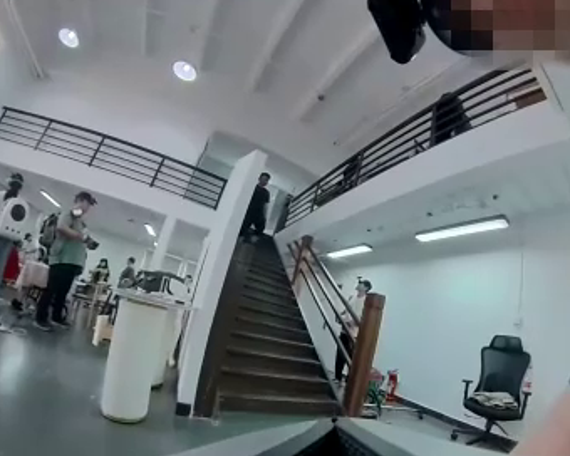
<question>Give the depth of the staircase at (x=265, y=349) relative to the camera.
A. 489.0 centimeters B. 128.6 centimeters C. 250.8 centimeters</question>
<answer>C.</answer>
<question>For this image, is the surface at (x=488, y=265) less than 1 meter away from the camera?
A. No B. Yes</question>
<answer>A.</answer>
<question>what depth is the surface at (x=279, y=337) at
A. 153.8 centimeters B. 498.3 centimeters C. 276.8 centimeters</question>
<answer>C.</answer>
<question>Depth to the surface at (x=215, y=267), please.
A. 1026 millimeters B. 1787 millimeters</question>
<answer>B.</answer>
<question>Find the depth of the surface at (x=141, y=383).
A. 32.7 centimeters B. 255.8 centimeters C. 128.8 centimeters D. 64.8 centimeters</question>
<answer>C.</answer>
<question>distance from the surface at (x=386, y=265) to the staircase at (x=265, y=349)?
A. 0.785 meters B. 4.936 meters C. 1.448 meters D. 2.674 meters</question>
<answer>D.</answer>
